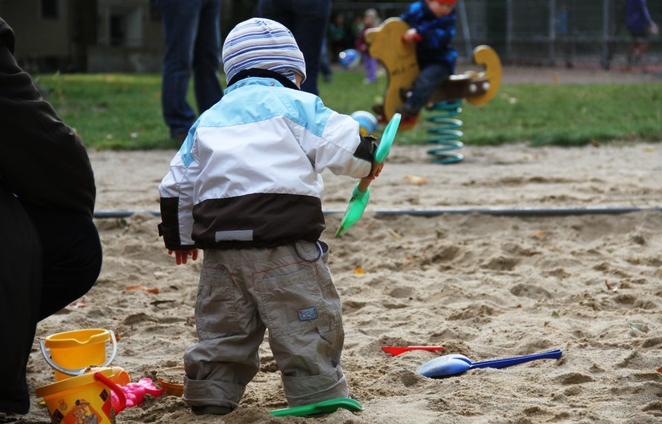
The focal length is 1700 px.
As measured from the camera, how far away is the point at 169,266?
28.5ft

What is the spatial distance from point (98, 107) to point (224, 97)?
699 inches

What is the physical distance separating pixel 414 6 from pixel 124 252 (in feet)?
19.3

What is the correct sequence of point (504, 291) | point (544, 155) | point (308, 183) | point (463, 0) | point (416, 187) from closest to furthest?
point (308, 183), point (504, 291), point (416, 187), point (544, 155), point (463, 0)

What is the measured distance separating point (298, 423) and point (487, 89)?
10623mm

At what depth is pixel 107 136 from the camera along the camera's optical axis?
1708 centimetres

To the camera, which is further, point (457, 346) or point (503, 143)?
point (503, 143)

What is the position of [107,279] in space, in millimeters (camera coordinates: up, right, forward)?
(-321, -1068, 8117)

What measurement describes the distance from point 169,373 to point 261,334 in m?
0.75

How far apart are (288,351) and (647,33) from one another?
104 ft

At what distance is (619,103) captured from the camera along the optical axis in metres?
21.5

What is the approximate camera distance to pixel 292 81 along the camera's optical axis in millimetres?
5520

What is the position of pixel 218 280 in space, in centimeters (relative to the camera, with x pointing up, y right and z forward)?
(-21, -34, 512)

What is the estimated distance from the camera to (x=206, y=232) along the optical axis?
4.97 meters

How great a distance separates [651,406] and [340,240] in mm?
4710

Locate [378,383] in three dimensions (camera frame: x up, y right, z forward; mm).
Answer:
(-568, 159, 5617)

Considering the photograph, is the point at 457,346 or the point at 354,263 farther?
the point at 354,263

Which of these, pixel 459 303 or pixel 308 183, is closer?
pixel 308 183

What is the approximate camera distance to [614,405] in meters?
5.02

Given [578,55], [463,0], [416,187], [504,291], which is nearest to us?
[504,291]

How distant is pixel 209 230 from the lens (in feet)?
16.3

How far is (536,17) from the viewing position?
4362cm

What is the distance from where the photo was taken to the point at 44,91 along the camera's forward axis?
22.0 metres
